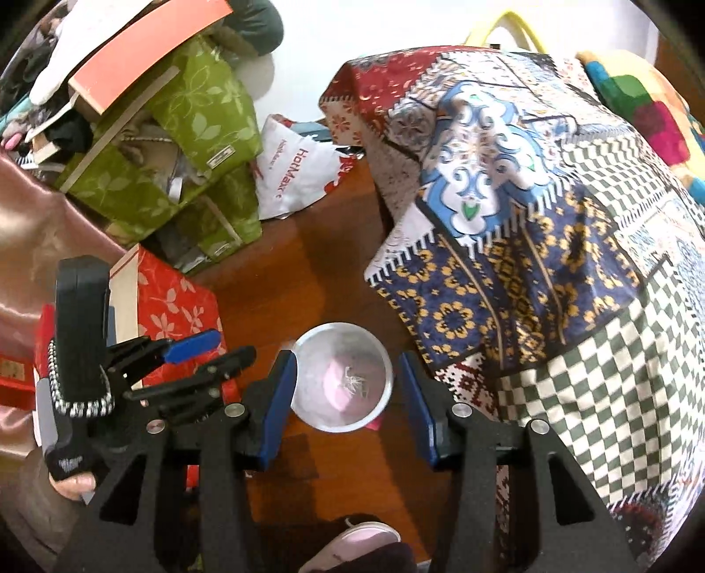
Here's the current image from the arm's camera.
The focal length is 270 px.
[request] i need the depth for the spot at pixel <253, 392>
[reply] 8.6 cm
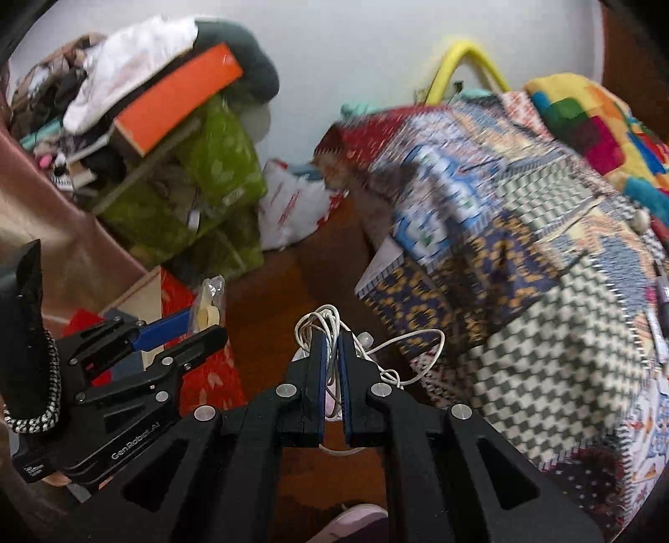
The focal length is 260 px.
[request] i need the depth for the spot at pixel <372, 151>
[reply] 37.6 cm
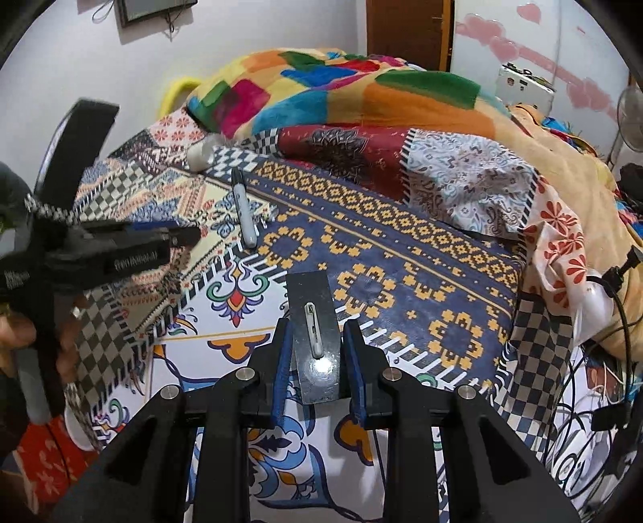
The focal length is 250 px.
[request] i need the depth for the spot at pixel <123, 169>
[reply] 32.1 cm
